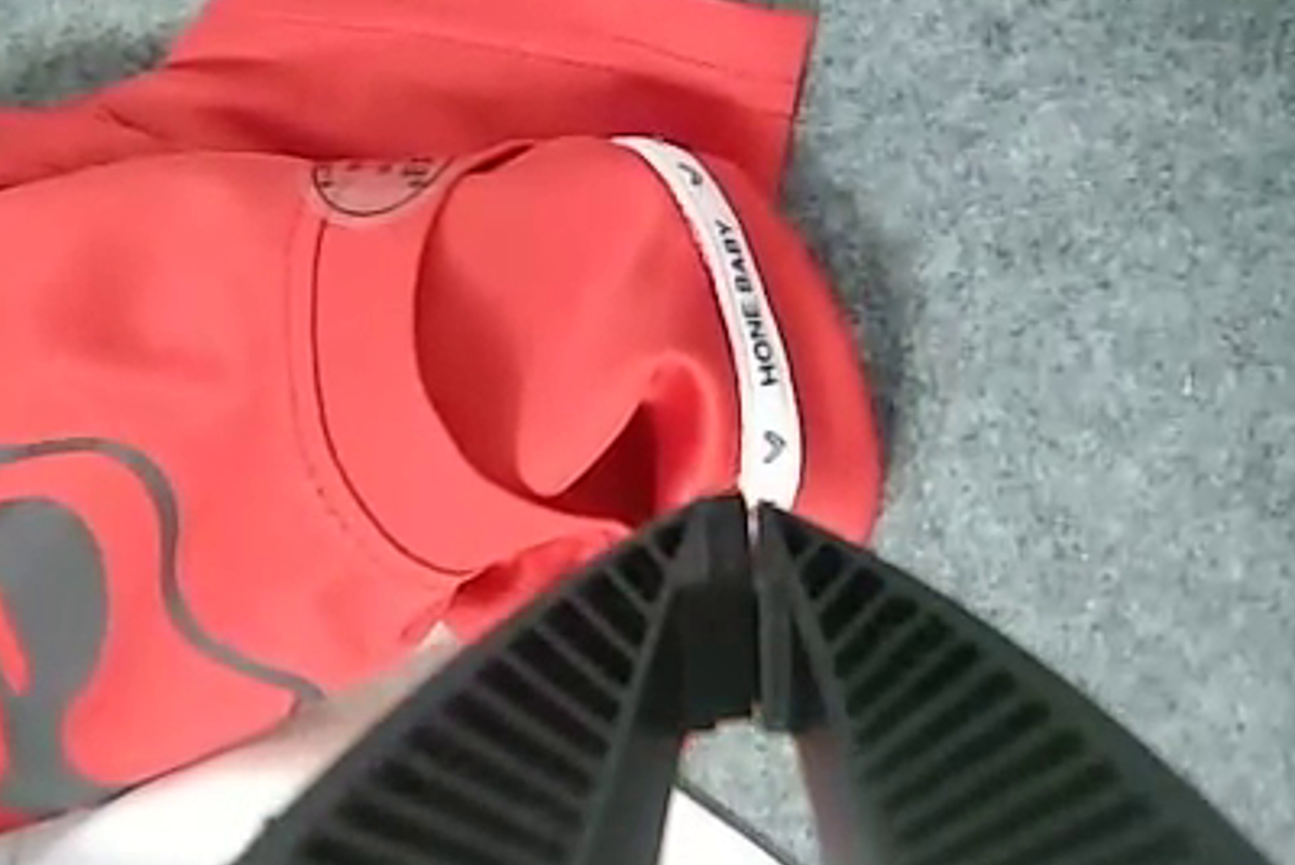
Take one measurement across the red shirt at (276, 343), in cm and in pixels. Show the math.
Real size ≈ 11.5 cm
Opposite edges: (175, 43), (386, 666)
Apparent size = √((386 − 175)² + (666 − 43)²) = 658 px
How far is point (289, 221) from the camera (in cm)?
22.0
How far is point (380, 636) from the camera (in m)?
0.22
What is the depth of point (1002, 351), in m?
0.25
